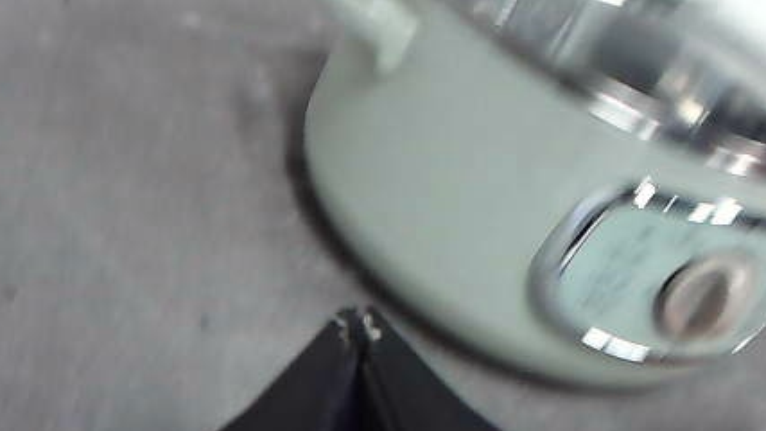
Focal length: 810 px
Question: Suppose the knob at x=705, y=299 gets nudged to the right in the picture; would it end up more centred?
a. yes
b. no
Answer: b

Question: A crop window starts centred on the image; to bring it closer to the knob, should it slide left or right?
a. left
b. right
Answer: b

